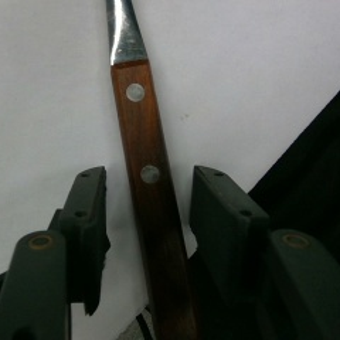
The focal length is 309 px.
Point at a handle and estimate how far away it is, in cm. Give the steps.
Position in the image: (150, 213)
Endpoints: (134, 204), (174, 198)
Size in the image = √((174 − 134)² + (204 − 198)²) = 40 px
True size ≈ 1.2 cm
Depth = focal length × true size / size in the image = 309 × 1.2 / 40 = 9.3 cm
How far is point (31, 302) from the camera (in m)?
0.050
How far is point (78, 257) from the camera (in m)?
0.068
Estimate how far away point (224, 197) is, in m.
0.077
